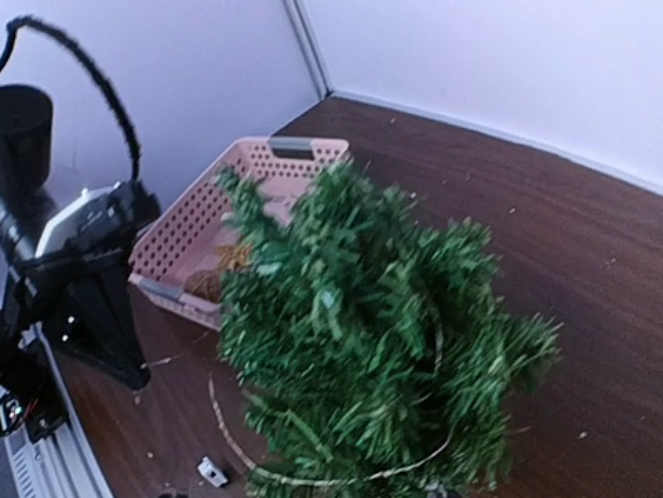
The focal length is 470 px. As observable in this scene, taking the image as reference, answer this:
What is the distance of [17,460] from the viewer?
477 mm

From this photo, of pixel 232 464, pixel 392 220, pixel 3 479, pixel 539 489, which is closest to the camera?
pixel 392 220

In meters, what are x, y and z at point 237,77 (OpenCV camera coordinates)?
(-0.176, -0.329, 0.846)

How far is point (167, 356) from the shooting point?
54.7 centimetres

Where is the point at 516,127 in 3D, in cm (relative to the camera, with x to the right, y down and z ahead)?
(28.6, -18.7, 66.9)

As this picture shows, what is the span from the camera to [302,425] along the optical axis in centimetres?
19.8

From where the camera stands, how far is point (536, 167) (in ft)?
1.97

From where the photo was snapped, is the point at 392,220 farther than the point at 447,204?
No

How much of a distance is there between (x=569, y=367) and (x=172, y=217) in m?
0.53

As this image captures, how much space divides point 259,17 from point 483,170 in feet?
1.71

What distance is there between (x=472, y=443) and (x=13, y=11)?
2.568 ft

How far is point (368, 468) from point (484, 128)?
24.88 inches

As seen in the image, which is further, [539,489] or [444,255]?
[539,489]

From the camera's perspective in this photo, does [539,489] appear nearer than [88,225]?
No

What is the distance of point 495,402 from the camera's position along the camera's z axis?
186mm

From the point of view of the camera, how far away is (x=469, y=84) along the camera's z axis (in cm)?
68.9

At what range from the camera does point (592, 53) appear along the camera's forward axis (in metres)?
0.49

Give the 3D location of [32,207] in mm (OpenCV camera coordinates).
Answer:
(-212, -32, 285)

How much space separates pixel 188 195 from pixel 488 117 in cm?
47.9

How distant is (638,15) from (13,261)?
2.142ft

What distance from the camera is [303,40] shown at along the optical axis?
893mm

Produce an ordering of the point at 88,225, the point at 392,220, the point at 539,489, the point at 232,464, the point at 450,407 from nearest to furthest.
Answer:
the point at 450,407 < the point at 392,220 < the point at 88,225 < the point at 539,489 < the point at 232,464

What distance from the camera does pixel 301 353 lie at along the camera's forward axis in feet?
0.71
